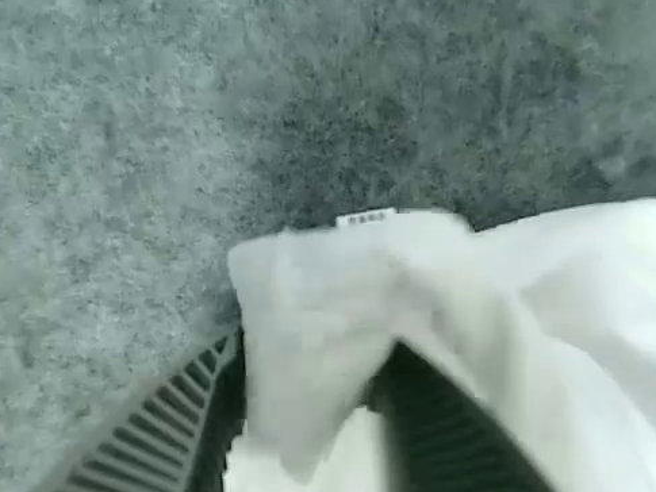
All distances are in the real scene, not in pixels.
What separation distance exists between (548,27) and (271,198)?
0.081m

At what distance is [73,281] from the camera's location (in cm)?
15.6

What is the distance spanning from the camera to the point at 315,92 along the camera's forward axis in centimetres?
15.2

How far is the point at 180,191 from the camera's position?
0.154 metres

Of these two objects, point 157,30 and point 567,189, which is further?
point 567,189

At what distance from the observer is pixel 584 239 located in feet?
0.492

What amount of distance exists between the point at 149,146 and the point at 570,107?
107 millimetres

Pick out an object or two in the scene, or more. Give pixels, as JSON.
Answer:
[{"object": "white shirt", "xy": [329, 314]}]

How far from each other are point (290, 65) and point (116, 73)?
0.137 feet

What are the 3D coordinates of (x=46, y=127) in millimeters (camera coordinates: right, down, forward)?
(-68, -29, 146)

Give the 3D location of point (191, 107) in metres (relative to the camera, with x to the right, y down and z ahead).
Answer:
(-0.034, -0.034, 0.149)

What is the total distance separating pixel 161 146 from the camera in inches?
5.92

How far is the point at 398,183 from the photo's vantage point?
0.159 meters

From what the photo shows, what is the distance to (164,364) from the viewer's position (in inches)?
6.45

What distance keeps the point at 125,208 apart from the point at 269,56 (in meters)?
0.053

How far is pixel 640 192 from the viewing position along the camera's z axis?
0.547 ft
